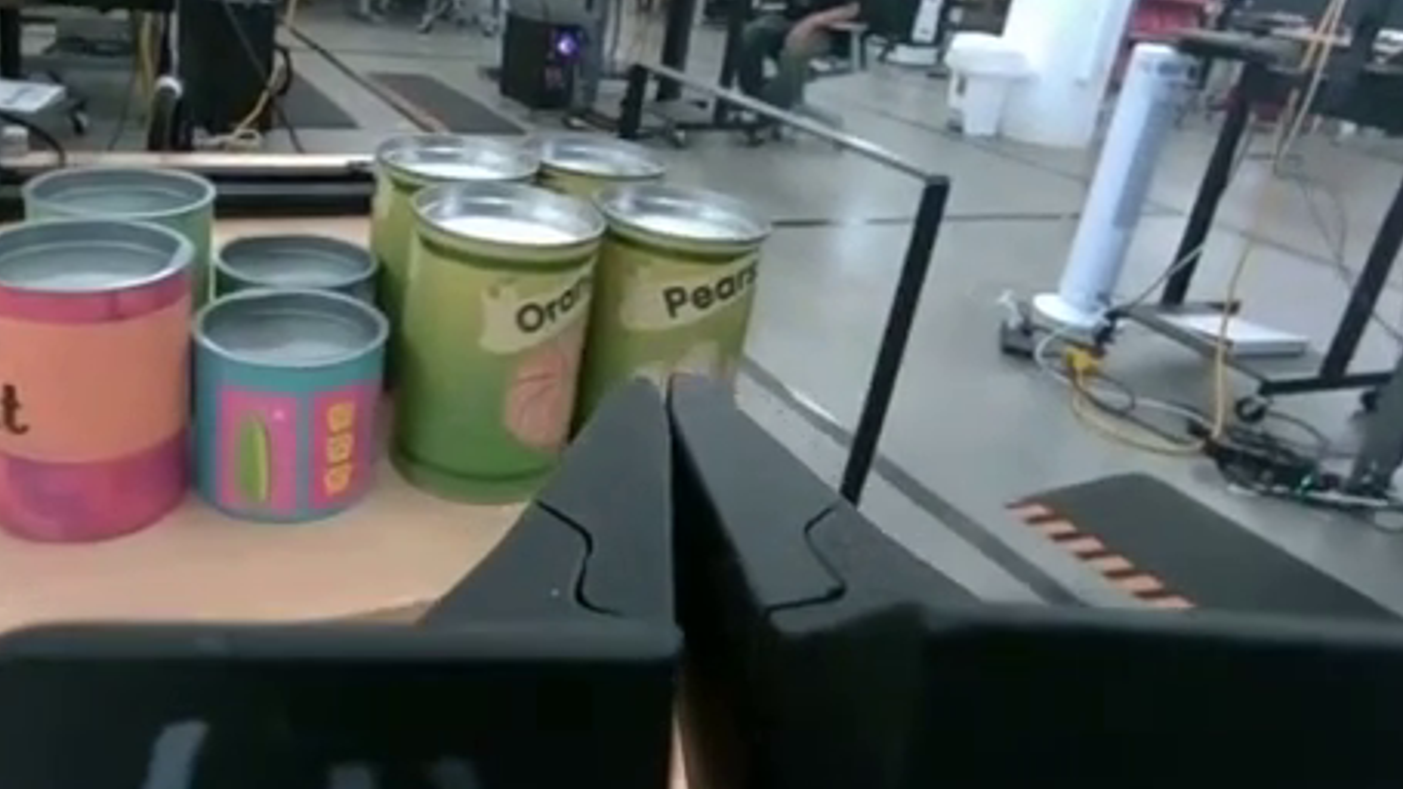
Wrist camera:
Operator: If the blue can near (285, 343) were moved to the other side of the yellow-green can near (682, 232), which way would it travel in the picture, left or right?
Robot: right
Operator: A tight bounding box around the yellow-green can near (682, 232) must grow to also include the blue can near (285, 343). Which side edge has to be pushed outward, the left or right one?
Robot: left
